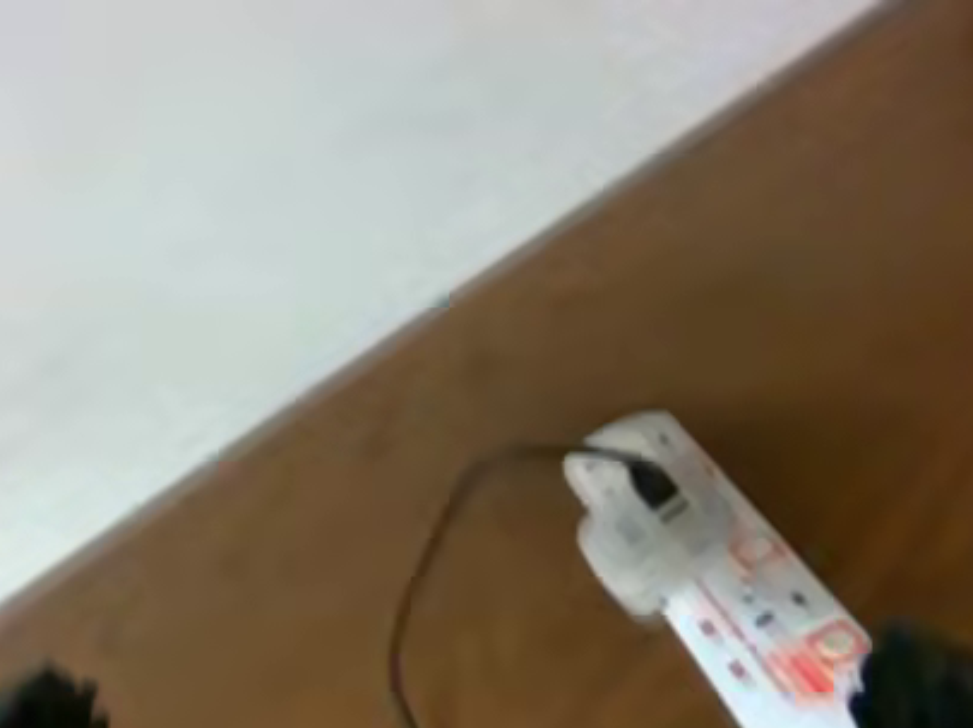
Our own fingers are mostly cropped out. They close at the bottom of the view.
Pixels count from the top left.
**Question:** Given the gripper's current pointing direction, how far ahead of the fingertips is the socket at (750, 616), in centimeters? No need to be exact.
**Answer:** 21

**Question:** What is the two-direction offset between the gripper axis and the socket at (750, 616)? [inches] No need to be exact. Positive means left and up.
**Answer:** [-5, -6]

